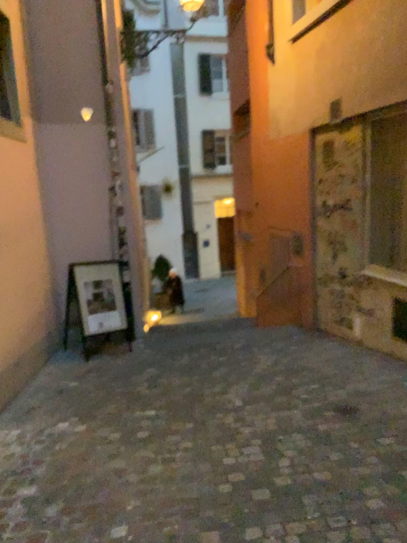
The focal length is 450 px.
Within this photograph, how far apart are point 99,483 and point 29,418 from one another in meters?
1.23

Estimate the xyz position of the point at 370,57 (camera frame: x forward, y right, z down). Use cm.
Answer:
(423, 157, -195)

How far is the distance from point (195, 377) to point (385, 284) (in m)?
2.08

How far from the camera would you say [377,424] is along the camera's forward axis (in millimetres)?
2996

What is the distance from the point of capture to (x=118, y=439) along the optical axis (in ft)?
10.1

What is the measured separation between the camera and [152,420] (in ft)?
11.1

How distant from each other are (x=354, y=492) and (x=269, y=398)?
1395 millimetres

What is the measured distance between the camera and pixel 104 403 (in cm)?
376

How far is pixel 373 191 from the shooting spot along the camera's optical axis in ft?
15.8

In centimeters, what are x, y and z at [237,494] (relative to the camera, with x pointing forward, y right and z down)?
(237, 18, 120)

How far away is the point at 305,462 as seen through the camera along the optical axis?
261 cm

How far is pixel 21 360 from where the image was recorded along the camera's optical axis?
14.4 feet

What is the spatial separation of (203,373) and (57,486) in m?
2.10

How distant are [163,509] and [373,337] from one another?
121 inches

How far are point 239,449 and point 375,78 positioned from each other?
348 centimetres

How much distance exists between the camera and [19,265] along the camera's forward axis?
452cm

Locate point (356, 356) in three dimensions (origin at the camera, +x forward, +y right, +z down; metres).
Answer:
(4.51, 1.53, 0.91)

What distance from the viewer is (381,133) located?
453 centimetres
